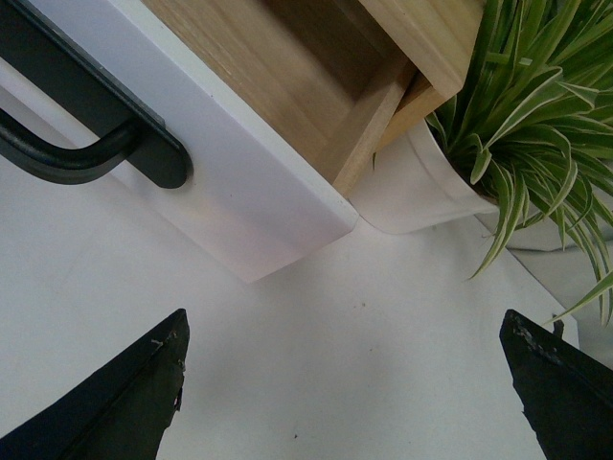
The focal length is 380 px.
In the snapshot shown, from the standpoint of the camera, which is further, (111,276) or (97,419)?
(111,276)

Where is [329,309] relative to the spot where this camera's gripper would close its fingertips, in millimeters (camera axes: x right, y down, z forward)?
(14, 48, 262)

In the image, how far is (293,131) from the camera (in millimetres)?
235

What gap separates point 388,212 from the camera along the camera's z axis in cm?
40.7

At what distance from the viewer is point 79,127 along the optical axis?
0.149 m

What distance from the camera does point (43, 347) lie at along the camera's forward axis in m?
0.225

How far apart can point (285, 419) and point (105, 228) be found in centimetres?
19.8

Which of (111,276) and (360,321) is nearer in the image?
(111,276)

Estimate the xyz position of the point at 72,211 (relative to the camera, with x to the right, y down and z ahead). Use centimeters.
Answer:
(-16.1, -1.6, 26.0)

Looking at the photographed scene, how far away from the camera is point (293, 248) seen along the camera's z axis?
0.488 ft

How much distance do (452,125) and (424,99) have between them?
19.6 centimetres

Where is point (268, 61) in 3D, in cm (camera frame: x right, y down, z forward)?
(-2.4, -10.9, 24.0)

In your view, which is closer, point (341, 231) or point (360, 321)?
point (341, 231)

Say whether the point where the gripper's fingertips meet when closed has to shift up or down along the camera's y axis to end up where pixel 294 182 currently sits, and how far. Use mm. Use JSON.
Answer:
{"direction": "up", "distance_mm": 39}

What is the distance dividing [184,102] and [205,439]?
0.762 feet

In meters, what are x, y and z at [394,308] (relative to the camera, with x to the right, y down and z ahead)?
(0.095, 0.080, 0.415)

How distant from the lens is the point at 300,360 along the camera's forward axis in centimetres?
32.4

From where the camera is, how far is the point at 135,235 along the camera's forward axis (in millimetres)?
280

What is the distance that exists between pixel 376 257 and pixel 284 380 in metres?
0.179

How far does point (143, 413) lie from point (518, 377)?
0.087 m

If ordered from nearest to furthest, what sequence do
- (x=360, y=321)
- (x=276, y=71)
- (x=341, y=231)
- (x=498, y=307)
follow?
1. (x=341, y=231)
2. (x=276, y=71)
3. (x=360, y=321)
4. (x=498, y=307)

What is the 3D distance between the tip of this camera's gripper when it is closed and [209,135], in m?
0.071

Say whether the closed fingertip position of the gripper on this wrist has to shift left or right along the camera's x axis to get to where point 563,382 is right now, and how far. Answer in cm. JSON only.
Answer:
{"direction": "right", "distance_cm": 4.6}

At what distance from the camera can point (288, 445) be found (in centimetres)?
29.2

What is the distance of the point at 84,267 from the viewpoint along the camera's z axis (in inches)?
9.94

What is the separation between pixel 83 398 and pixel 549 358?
93 millimetres

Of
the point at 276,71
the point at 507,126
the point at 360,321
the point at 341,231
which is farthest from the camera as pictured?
the point at 360,321
